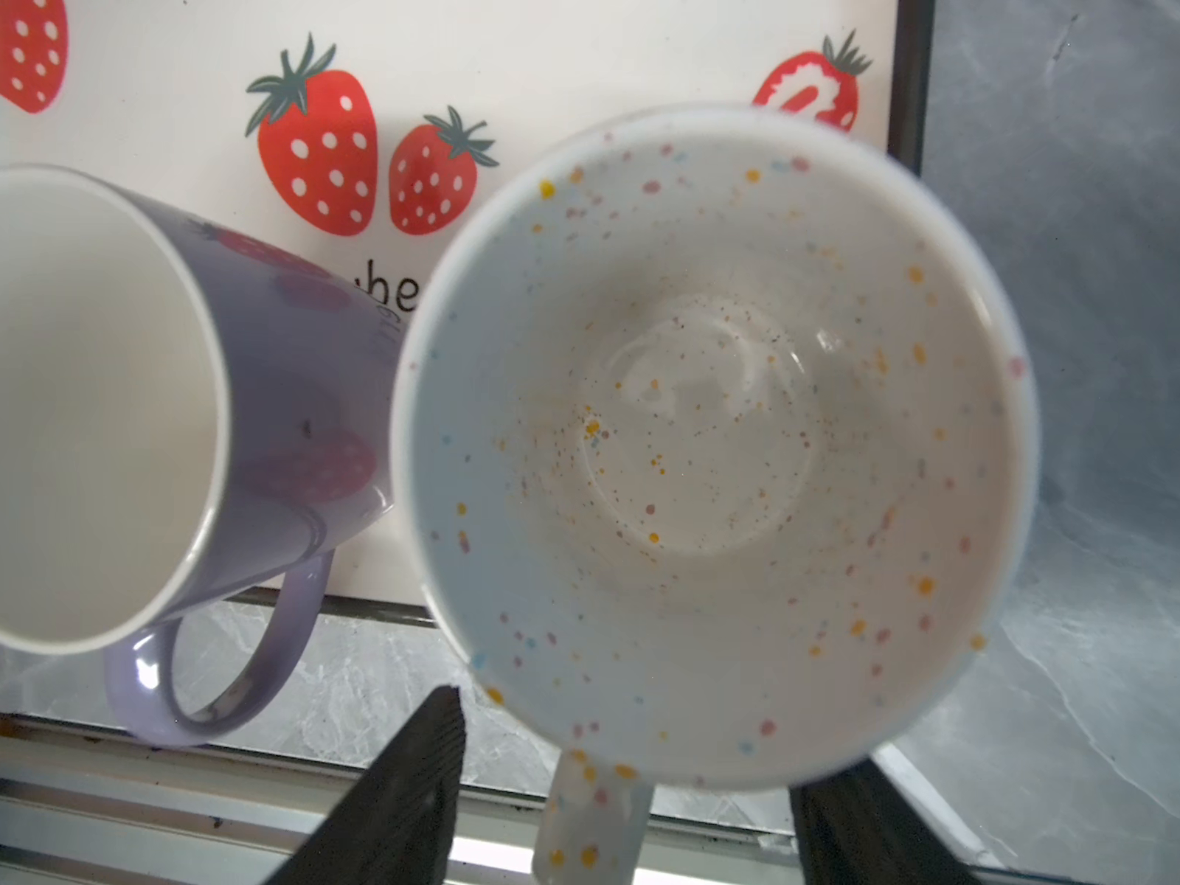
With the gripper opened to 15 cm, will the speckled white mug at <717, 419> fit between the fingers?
Yep
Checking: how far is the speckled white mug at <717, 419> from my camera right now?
6.0 in
